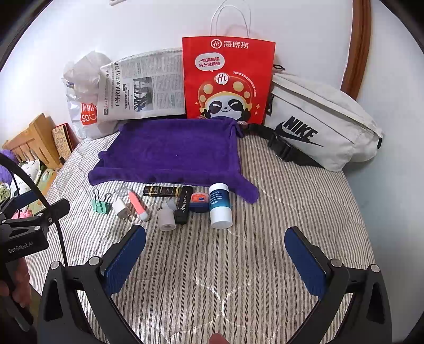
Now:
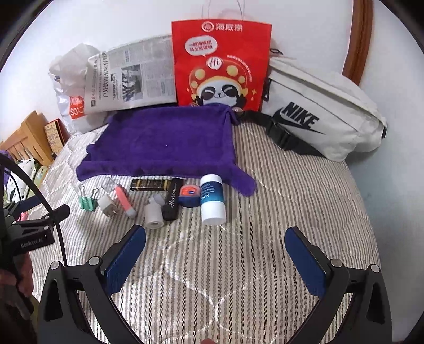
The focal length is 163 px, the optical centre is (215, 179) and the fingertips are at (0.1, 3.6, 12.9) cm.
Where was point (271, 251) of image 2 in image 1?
[273, 252]
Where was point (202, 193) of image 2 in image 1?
[210, 200]
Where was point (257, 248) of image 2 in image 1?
[259, 249]
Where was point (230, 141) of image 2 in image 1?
[236, 153]
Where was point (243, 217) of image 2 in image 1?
[248, 222]
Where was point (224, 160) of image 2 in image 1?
[230, 170]
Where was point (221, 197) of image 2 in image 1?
[228, 203]
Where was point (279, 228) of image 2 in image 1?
[280, 232]
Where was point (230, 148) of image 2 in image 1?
[236, 159]
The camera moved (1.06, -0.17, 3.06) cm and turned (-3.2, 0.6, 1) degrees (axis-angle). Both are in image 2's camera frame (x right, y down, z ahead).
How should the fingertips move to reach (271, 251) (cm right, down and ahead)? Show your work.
Match in image 1: (273, 252)
Lens distortion: too large to triangulate
Depth by eye: about 21.8 cm
Right of the camera: about 8.4 cm
Down from the camera: about 10.8 cm
Offset = (right, down, depth) - fingertips = (8.4, 10.8, 21.8) - (0.1, 3.6, 12.9) = (8.3, 7.2, 8.9) cm
Would closing now pinch that exact spot? no
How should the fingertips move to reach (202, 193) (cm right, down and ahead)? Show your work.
Match in image 1: (210, 200)
Lens distortion: small
Without the rotation = (210, 200) rotated by (3.2, -0.6, -1) degrees = (209, 191)
Disparity in x = 209 - 202 = 7 px, too small to triangulate
Depth by eye: about 24.9 cm
Right of the camera = (x - centre x) * depth / focal length = (202 - 215) * 24.9 / 163 = -2.0 cm
Down from the camera = (y - centre y) * depth / focal length = (193 - 179) * 24.9 / 163 = 2.1 cm
Offset = (right, down, depth) - fingertips = (-2.0, 2.1, 24.9) - (0.1, 3.6, 12.9) = (-2.1, -1.5, 12.0) cm
Would closing now pinch that exact spot? no
